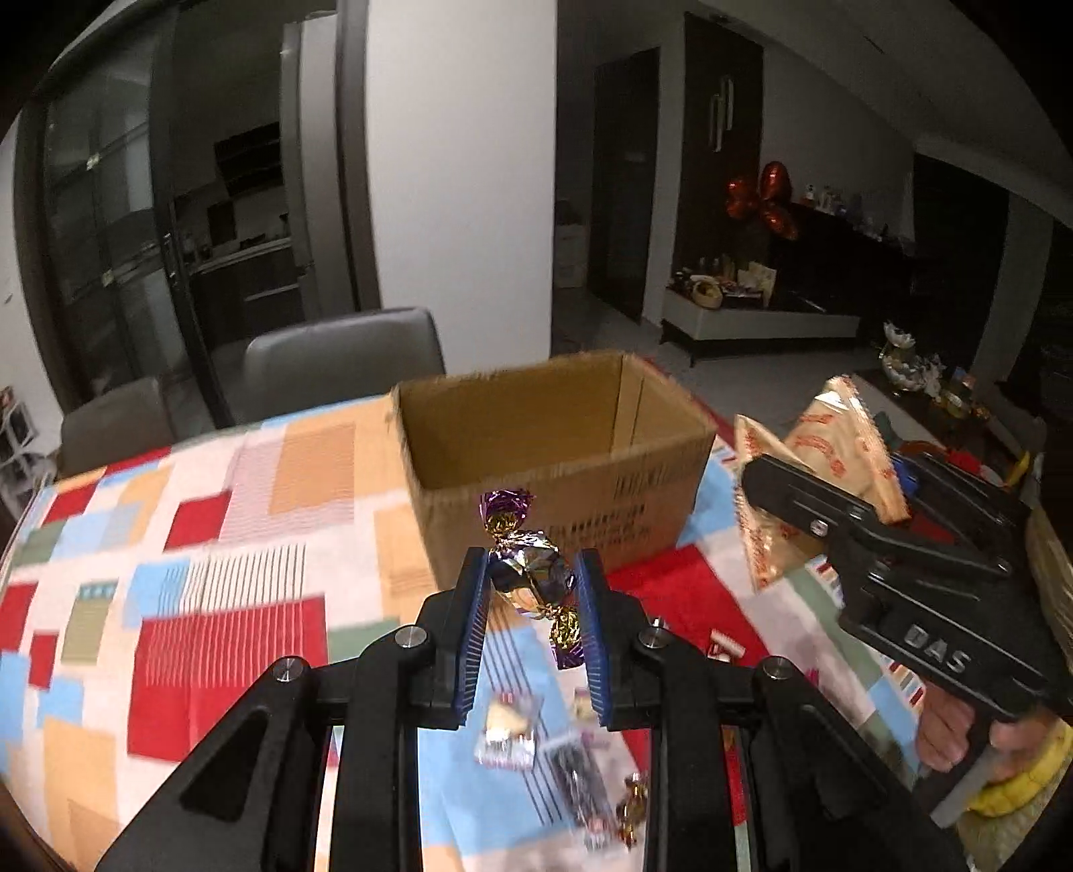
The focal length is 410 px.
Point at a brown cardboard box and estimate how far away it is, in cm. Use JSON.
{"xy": [620, 434], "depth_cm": 45.0}
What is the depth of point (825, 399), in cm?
14.0
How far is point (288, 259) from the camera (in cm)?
248.3
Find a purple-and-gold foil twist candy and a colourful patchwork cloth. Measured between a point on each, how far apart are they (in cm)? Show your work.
Purple-and-gold foil twist candy: pixel (530, 573), depth ≈ 11.2 cm
Colourful patchwork cloth: pixel (221, 555), depth ≈ 37.0 cm
Offset in the image plane ≈ 36.9 cm
Depth offset = 37.0 - 11.2 = 25.8 cm
Distance = √(offset in the image plane² + depth offset²) = √(36.9² + 25.8²) = 45.0 cm
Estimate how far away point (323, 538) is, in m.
0.404
